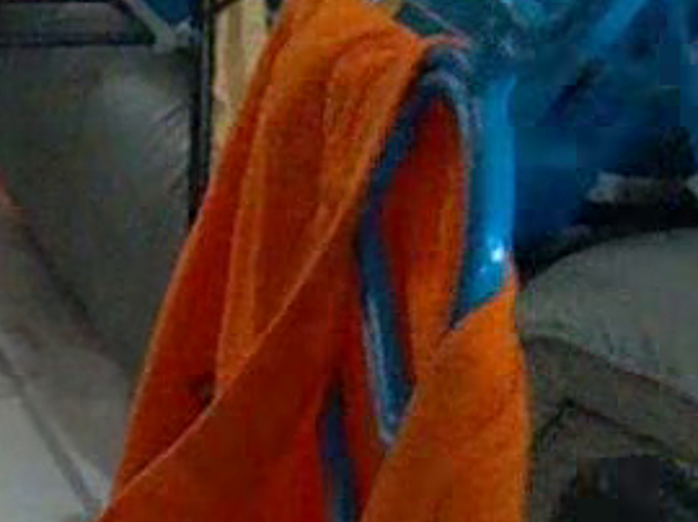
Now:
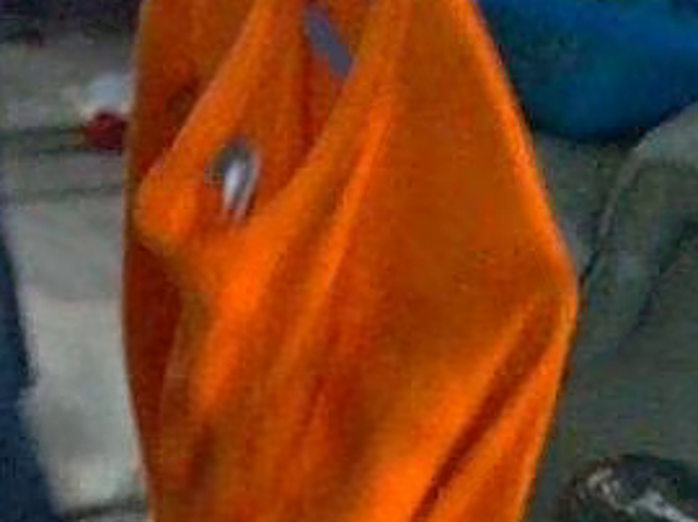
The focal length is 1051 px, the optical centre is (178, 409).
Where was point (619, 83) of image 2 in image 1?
hidden
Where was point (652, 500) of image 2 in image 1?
on the gripper
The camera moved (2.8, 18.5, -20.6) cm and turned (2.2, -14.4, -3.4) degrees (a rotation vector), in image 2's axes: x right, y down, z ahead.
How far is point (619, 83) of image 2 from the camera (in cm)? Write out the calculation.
Match in image 1: hidden, so can't triangulate
Depth ~ 88.4 cm
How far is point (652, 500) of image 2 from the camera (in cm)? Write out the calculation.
Match in image 1: it moves with the camera, so can't triangulate
Depth ~ 8.9 cm
